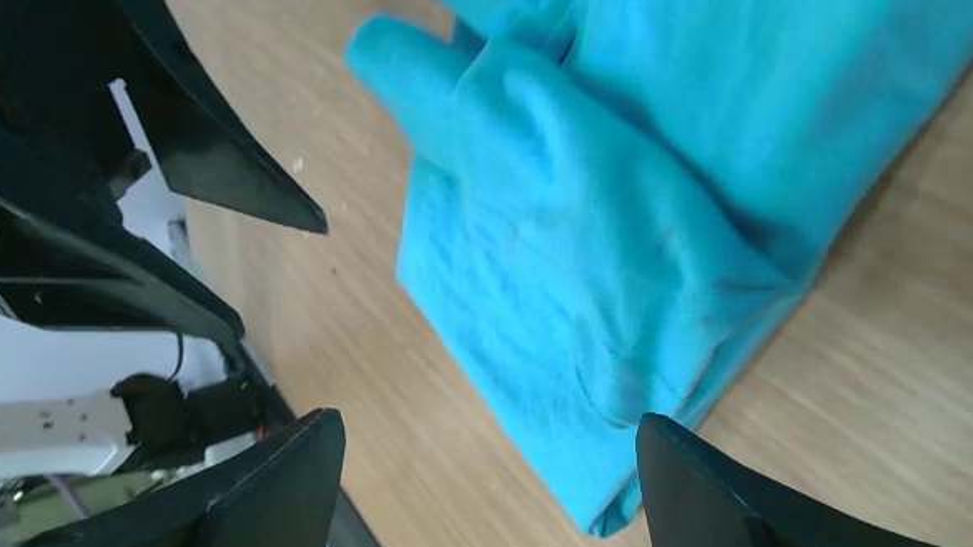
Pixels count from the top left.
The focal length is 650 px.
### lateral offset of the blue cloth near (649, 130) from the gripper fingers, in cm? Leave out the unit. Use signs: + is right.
+4.5

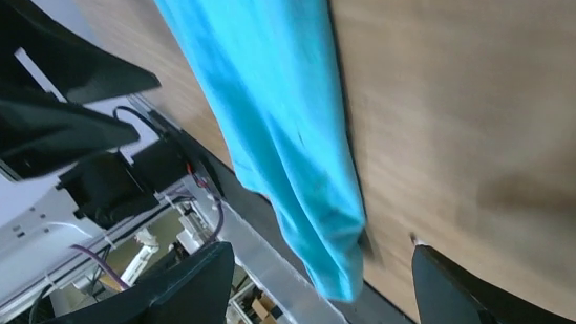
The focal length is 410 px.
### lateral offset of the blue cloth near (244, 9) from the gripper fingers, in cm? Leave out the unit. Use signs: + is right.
-3.3

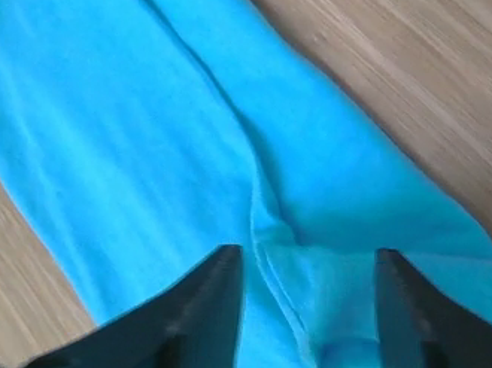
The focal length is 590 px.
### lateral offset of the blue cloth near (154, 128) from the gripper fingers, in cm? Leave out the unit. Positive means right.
-7.2

